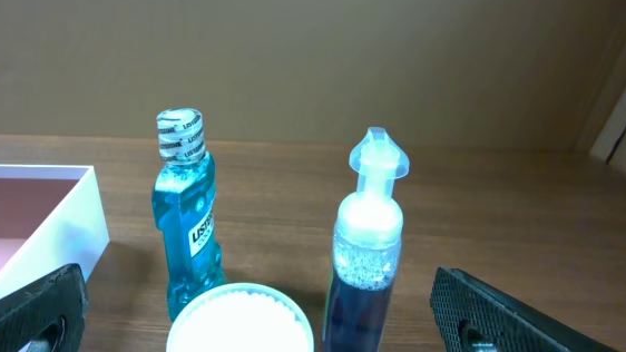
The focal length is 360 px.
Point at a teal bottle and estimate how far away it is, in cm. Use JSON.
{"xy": [186, 186], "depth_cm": 24.6}
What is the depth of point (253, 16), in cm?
55.0
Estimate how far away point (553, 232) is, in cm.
42.6
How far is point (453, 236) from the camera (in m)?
0.41
